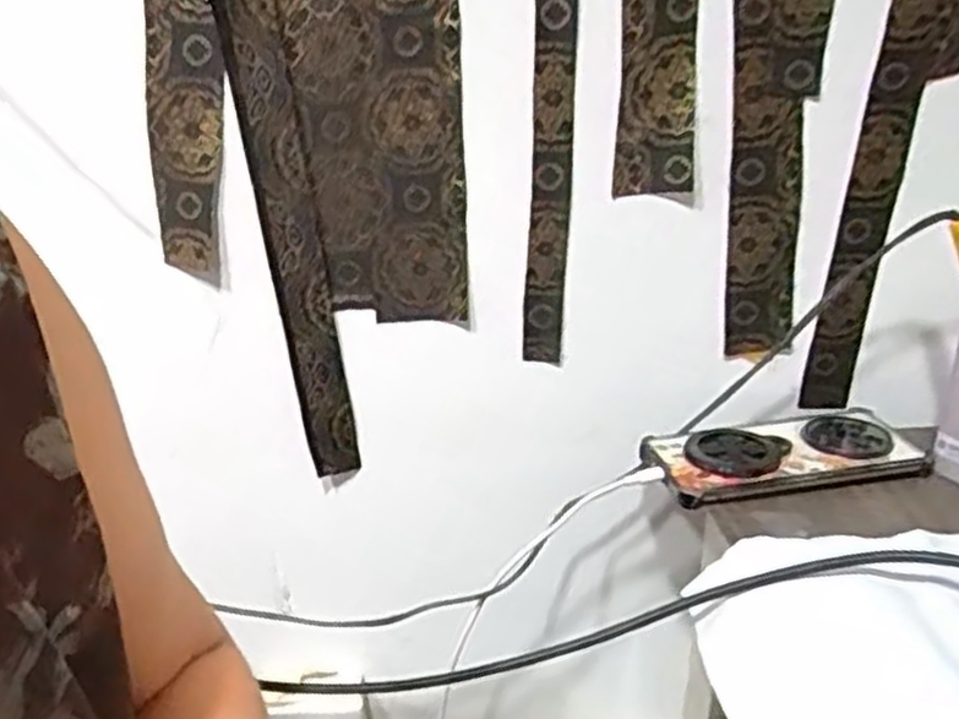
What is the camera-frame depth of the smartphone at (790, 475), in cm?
59.1
